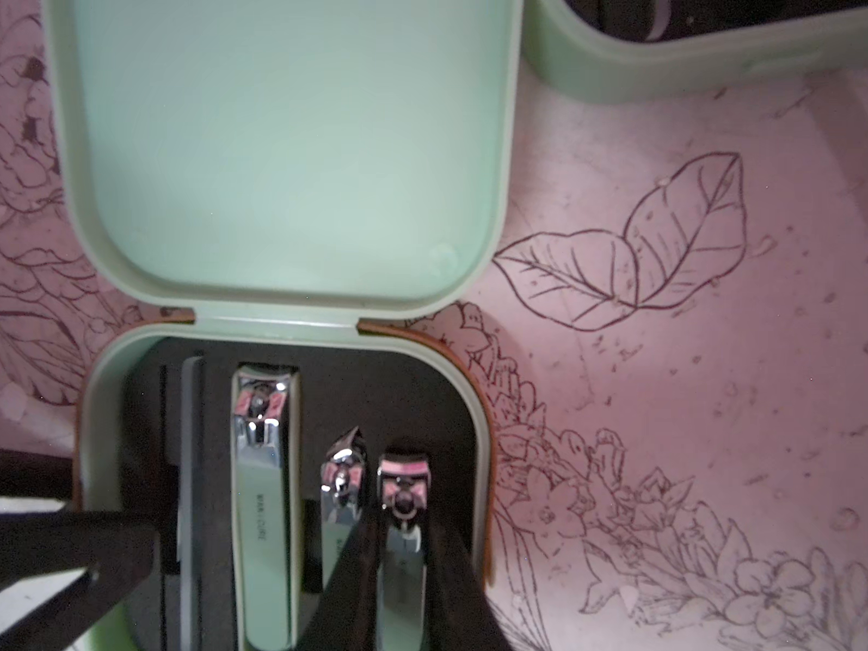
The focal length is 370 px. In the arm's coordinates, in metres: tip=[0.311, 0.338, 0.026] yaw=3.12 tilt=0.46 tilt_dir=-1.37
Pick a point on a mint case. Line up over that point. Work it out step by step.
Mint case: pixel (284, 169)
Where the gripper would land: (404, 528)
Error right in the image ≈ -0.029 m
Error up in the image ≈ 0.084 m
Image right, in the arm's axes = (cos(yaw), sin(yaw)) = (cos(3.12), sin(3.12)) = (-1.000, 0.022)
Image up, in the arm's axes = (-sin(yaw), cos(yaw)) = (-0.022, -1.000)
Move = error right · image right + error up · image up = -0.029 · (-1.000, 0.022) + 0.084 · (-0.022, -1.000) = (0.027, -0.085) m
Target = tip + move = (0.311, 0.338) + (0.027, -0.085) = (0.338, 0.253) m
Length of the move = √(0.027² + (-0.085)²) = 0.089 m
Lined up to begin with (within 0.02 m)? 0.089 ≥ 0.02, so no
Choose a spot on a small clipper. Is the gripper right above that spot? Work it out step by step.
Small clipper: pixel (401, 481)
Where the gripper would land: (404, 528)
Error right in the image ≈ -0.001 m
Error up in the image ≈ 0.013 m
Image right, in the arm's axes = (cos(yaw), sin(yaw)) = (cos(3.12), sin(3.12)) = (-1.000, 0.022)
Image up, in the arm's axes = (-sin(yaw), cos(yaw)) = (-0.022, -1.000)
Move = error right · image right + error up · image up = -0.001 · (-1.000, 0.022) + 0.013 · (-0.022, -1.000) = (0.001, -0.013) m
Target = tip + move = (0.311, 0.338) + (0.001, -0.013) = (0.312, 0.325) m
Length of the move = √(0.001² + (-0.013)²) = 0.013 m
Lined up (within 0.02 m)? 0.013 < 0.02, so yes
